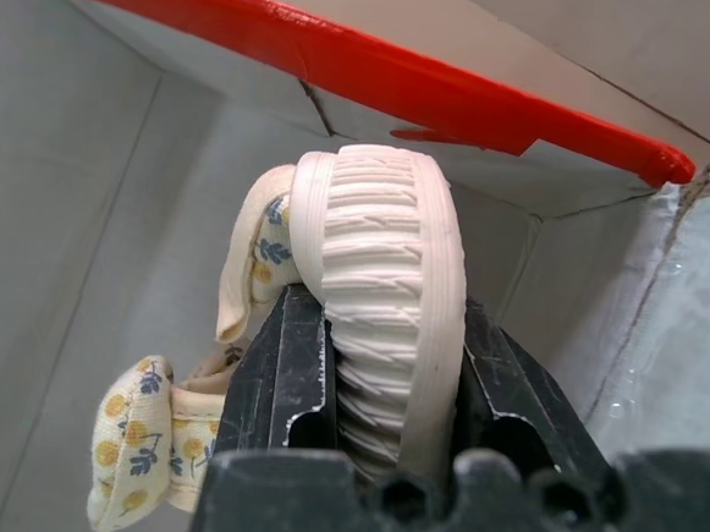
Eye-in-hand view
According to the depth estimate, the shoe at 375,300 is 7 cm from the camera.
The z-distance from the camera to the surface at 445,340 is 7 cm.
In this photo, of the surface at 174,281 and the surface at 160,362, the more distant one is the surface at 174,281.
